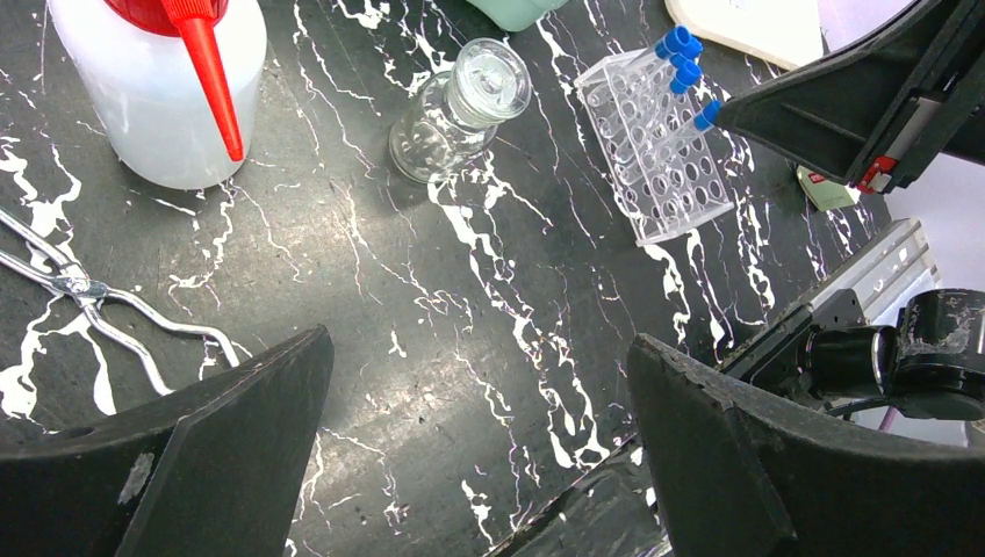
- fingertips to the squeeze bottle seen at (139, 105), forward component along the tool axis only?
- approx. 6.5 centimeters
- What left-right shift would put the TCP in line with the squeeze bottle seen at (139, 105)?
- left 10.9 centimeters
